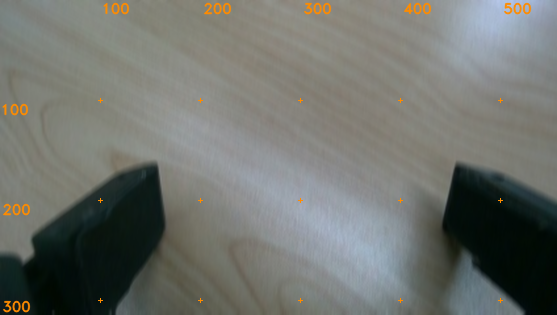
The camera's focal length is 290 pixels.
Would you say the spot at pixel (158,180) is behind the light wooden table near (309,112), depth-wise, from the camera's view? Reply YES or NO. NO
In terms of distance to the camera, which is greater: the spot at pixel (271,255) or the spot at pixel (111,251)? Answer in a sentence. Between the spot at pixel (271,255) and the spot at pixel (111,251), the one lying at greater depth is the spot at pixel (271,255).
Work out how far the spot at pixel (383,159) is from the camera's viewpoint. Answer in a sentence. The spot at pixel (383,159) sits 10.7cm from the camera.
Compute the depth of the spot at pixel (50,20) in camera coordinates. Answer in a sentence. The distance from the camera to the spot at pixel (50,20) is 14.2cm.
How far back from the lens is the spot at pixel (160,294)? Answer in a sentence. The spot at pixel (160,294) lies at roughly 8.7cm from the camera.
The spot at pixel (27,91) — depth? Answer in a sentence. Looking through the camera, the spot at pixel (27,91) is about 12.2cm away.
